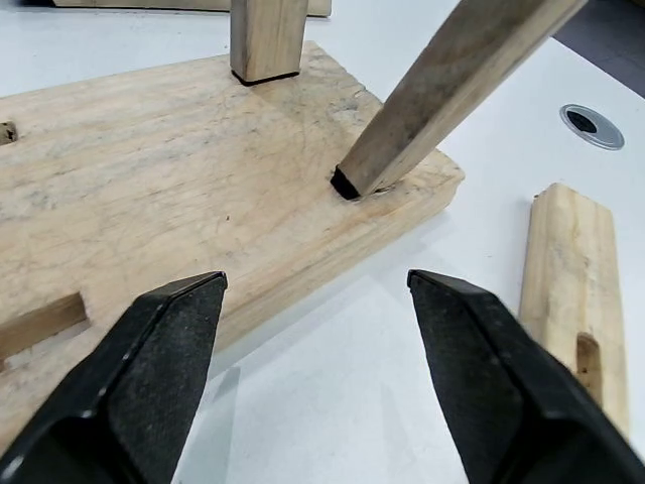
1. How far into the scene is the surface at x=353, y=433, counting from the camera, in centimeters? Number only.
11.4
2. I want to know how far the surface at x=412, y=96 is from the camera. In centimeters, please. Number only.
9.8
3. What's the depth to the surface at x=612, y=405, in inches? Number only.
4.6
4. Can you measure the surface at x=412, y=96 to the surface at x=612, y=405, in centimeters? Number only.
14.0
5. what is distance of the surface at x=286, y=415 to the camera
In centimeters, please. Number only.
11.4
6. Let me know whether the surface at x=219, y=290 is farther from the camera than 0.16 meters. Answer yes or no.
no
